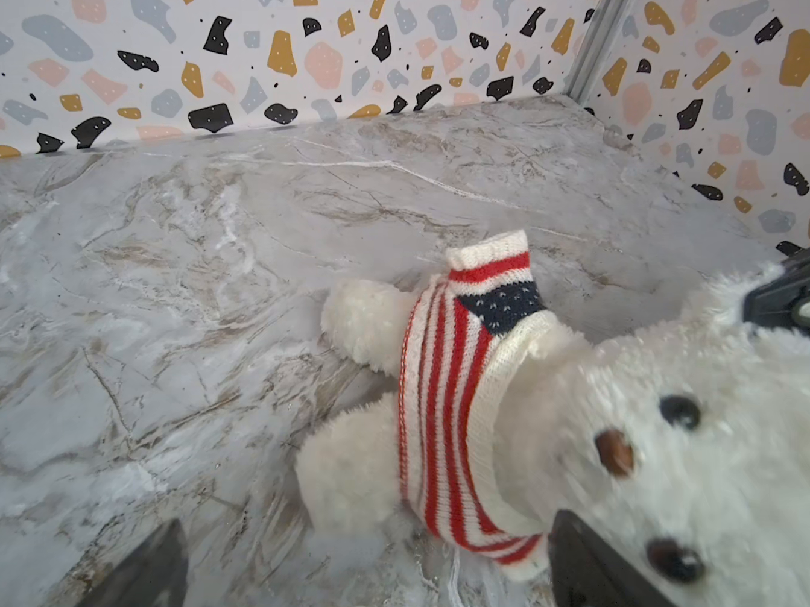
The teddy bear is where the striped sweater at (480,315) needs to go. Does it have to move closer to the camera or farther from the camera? closer
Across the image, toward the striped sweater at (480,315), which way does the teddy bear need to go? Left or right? left
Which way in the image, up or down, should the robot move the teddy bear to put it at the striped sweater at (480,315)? up
